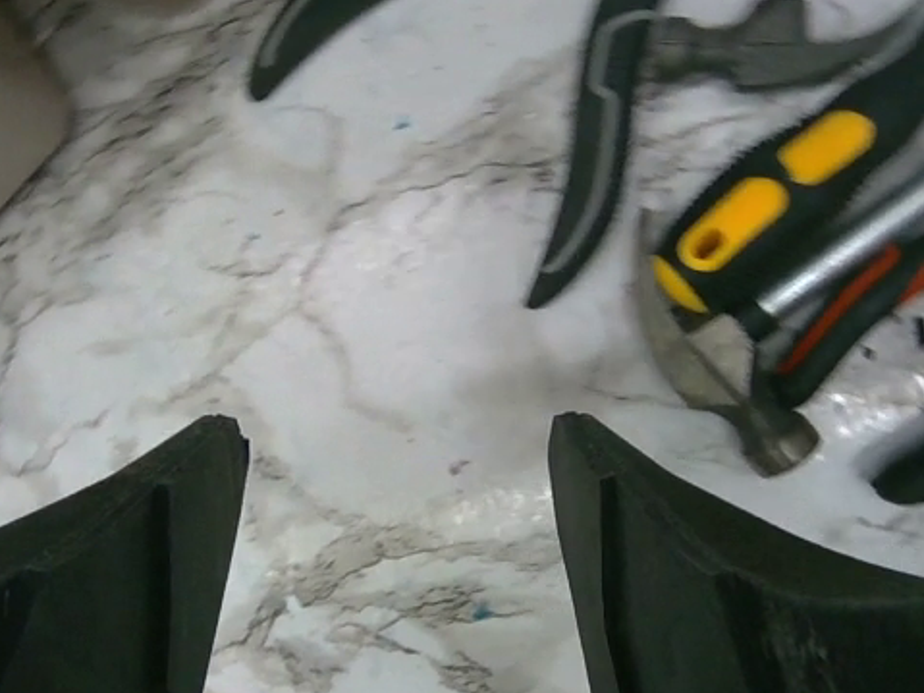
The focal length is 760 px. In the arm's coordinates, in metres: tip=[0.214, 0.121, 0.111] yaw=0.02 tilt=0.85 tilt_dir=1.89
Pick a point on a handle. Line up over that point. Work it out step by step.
Handle: at (745, 224)
Going straight down, the gripper lands at: (505, 376)
Gap right in the image ~ 0.068 m
Gap up in the image ~ 0.044 m
Image right, in the arm's axes = (cos(yaw), sin(yaw)) = (cos(0.02), sin(0.02)) = (1.000, 0.020)
Image up, in the arm's axes = (-sin(yaw), cos(yaw)) = (-0.020, 1.000)
Move = gap right * image right + gap up * image up = 0.068 * (1.000, 0.020) + 0.044 * (-0.020, 1.000) = (0.067, 0.045) m
Target = tip + move = (0.214, 0.121) + (0.067, 0.045) = (0.281, 0.166) m
Length of the move = sqrt(0.067**2 + 0.045**2) = 0.081 m
Lined up before the move (within 0.02 m)? 0.081 >= 0.02, so no
